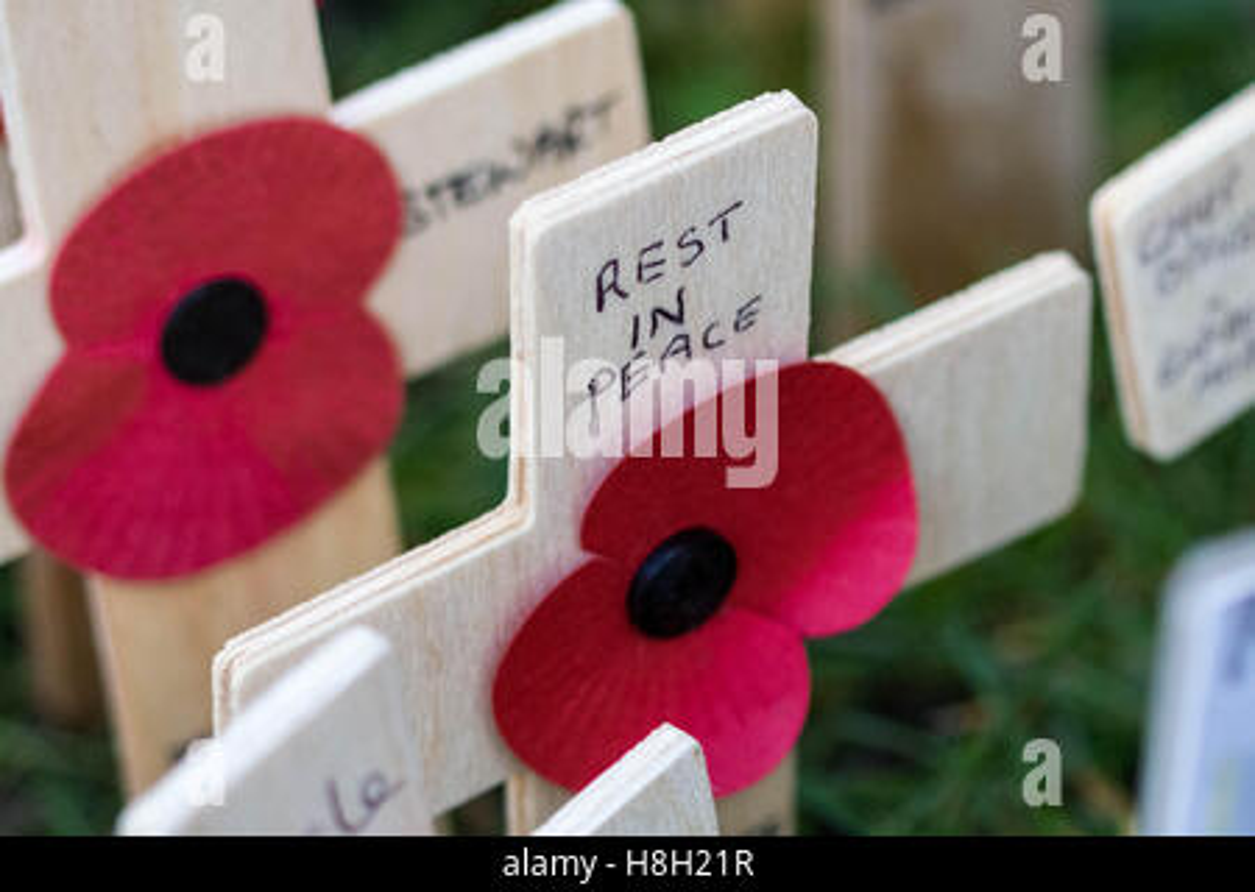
Input: How long does the red poppy flower at <718, 586> measure from end to end? No need to be exact.
Output: 3cm.
Input: I need the width of the cross horizontal arm at <988, 405>. No need to be exact.
Output: 2cm.
Input: Estimate how far from the lens the cross horizontal arm at <988, 405> is. No need to be exact.
Output: 23cm.
Input: How much distance lies between the poppy petal at <230, 227> and the cross horizontal arm at <988, 405>, point to point? No need to be exact.
Output: 5cm.
